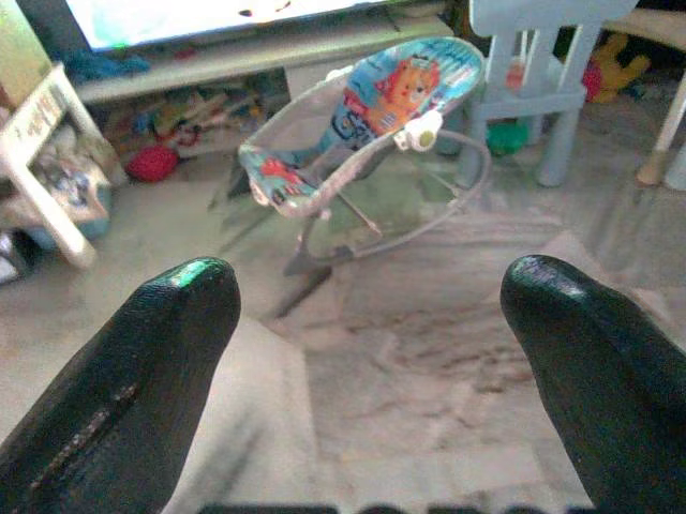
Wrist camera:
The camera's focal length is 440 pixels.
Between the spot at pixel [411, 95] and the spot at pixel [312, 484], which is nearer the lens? That would be the spot at pixel [312, 484].
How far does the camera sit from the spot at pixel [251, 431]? Maybe 84.1cm.
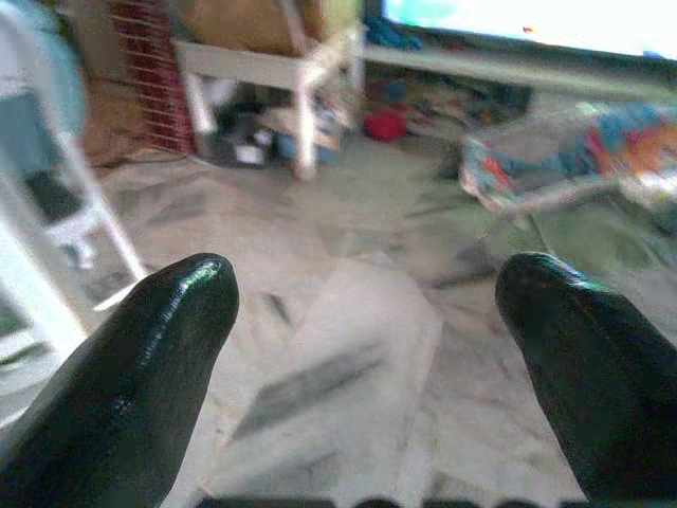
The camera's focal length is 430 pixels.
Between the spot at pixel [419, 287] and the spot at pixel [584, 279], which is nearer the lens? That would be the spot at pixel [584, 279].
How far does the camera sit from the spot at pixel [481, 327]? Maybe 100.6cm.
